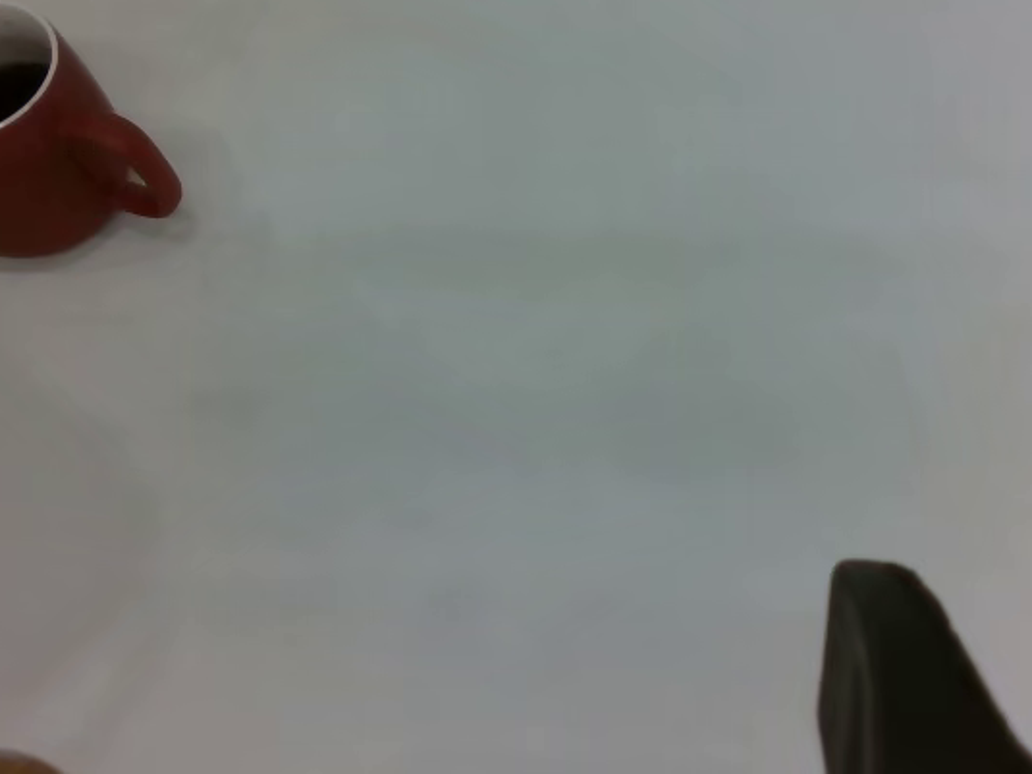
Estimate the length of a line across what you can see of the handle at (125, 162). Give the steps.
Actual size ≈ 6.1 cm
Endpoints: (87, 113), (167, 215)
Size in pixels = √((167 - 87)² + (215 - 113)²) = 130 px
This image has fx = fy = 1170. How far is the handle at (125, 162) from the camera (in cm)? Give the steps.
Depth = focal length × actual size / size in pixels = 1170 × 6.1 / 130 = 54.9 cm
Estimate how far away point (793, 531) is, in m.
0.499
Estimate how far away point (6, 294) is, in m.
0.555
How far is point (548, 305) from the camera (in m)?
0.551
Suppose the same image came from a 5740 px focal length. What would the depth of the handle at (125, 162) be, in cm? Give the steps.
Depth = focal length × actual size / size in pixels = 5740 × 6.1 / 130 = 269.3 cm
